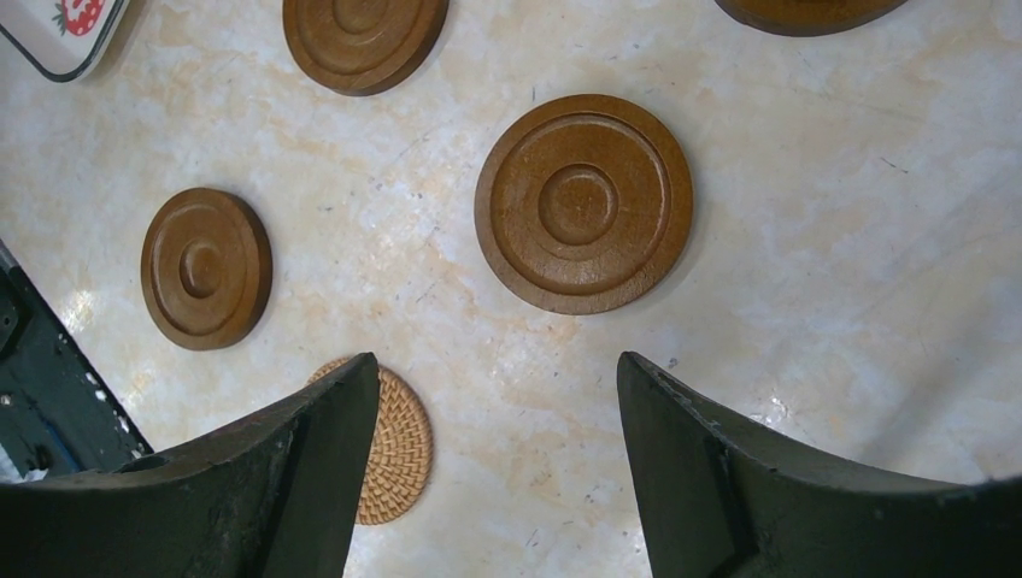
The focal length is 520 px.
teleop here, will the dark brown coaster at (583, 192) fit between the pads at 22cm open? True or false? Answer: True
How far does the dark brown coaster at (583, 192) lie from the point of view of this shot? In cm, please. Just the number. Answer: 26.3
